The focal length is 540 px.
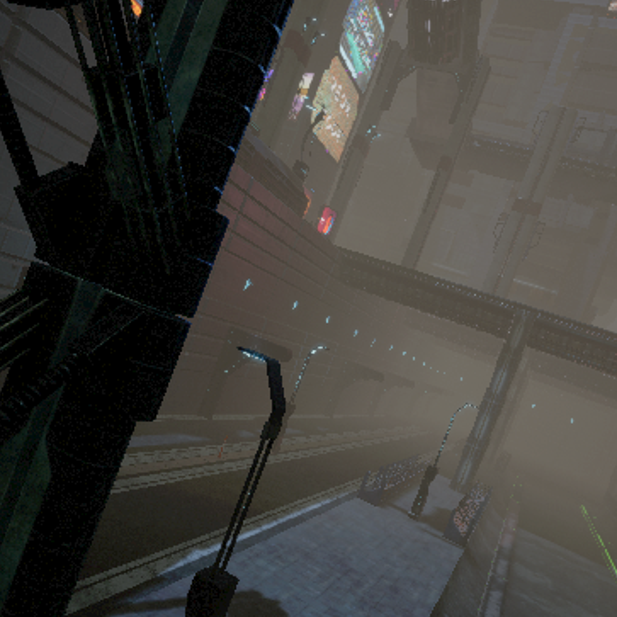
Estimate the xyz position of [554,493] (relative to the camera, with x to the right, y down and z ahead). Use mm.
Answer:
(26235, 19721, 54803)

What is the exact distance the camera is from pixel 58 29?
53.5 ft

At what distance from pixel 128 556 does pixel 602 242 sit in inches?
2189

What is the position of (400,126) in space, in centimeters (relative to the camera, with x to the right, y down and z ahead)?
(1263, -2426, 7488)

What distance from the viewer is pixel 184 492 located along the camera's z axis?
1712 cm

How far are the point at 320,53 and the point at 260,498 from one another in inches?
1593

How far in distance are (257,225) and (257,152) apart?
344 cm

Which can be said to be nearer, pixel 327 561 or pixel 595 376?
pixel 327 561

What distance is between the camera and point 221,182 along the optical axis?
131 inches

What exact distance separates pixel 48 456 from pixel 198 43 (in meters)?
2.58

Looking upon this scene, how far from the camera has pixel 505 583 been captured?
20.0 meters

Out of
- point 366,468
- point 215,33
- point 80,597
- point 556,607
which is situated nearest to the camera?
point 215,33

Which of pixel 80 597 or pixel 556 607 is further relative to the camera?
pixel 556 607

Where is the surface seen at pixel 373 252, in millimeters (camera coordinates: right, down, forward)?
(9105, -7482, 75216)

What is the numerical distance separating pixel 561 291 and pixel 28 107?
168ft

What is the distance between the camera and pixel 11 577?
3208 mm

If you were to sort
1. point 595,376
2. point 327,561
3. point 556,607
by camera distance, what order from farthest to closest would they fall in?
point 595,376, point 556,607, point 327,561

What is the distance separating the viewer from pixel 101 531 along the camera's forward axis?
1288 cm

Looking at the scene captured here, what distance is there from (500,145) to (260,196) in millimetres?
29113

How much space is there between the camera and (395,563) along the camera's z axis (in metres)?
17.2

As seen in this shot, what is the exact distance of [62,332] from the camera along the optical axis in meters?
3.37

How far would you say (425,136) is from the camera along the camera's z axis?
5007cm

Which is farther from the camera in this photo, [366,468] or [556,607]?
[366,468]
